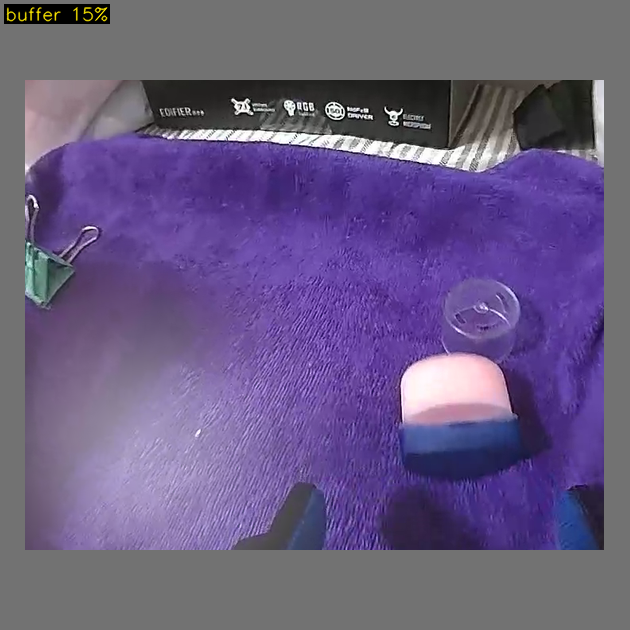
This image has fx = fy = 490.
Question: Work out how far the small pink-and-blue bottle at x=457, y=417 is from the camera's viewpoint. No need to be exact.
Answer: 13 centimeters

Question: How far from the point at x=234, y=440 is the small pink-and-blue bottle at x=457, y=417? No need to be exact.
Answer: 8 centimeters

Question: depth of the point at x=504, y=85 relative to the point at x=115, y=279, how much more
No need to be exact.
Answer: 6 centimeters

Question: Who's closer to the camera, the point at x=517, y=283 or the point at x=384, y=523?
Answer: The point at x=384, y=523

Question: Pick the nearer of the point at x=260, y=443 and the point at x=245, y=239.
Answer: The point at x=260, y=443

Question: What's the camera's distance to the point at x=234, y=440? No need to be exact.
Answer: 17 centimeters

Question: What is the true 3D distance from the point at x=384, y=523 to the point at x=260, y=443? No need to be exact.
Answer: 5 centimeters

